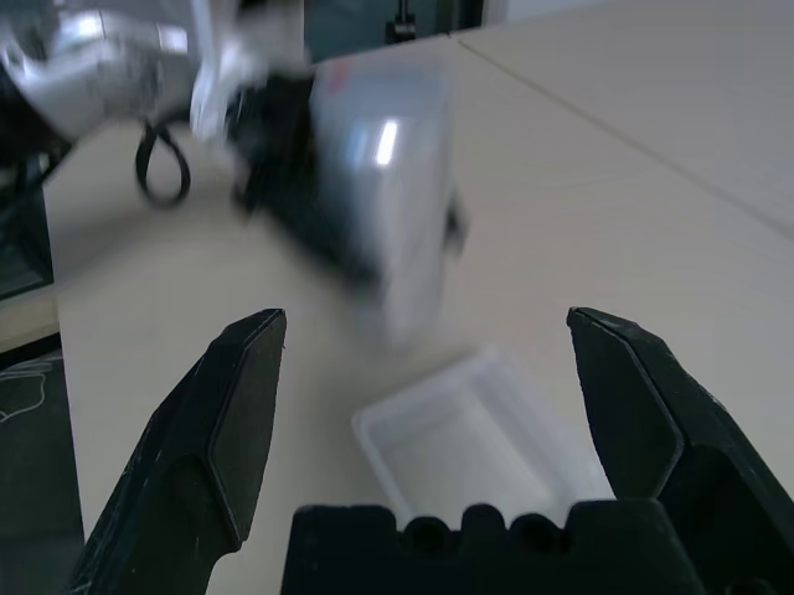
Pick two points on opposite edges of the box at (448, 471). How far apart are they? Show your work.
Real size ≈ 11.0 cm
Opposite edges: (390, 502), (546, 420)
Size in the image = √((546 - 390)² + (502 - 420)²) = 176 px
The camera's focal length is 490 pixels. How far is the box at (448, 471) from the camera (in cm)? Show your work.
Depth = focal length · real size / size in the image = 490 · 11.0 / 176 = 30.6 cm
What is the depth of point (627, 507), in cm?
6.2
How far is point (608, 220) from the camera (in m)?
0.46
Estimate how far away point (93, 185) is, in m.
0.53
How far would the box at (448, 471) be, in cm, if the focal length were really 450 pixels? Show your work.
Depth = focal length · real size / size in the image = 450 · 11.0 / 176 = 28.1 cm
